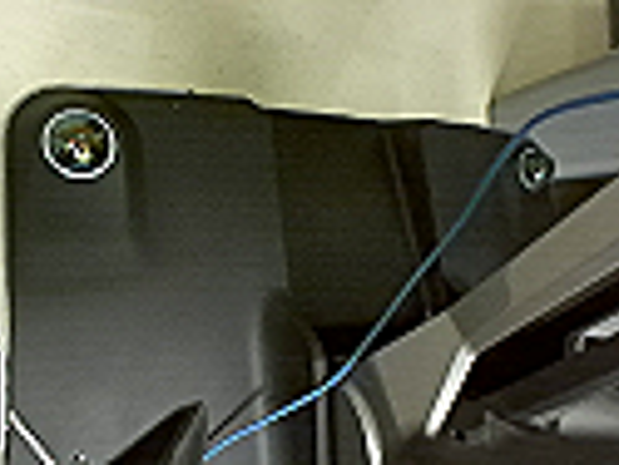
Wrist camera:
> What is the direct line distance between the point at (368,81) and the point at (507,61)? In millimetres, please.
412 millimetres or so.
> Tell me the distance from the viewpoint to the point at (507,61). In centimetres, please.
Estimated at 107.9 centimetres.
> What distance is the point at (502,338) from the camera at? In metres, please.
0.280 metres.
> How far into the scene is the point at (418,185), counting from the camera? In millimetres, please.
Around 530 millimetres.
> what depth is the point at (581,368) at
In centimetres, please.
Approximately 24.3 centimetres.
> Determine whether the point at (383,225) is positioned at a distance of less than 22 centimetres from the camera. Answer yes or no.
No
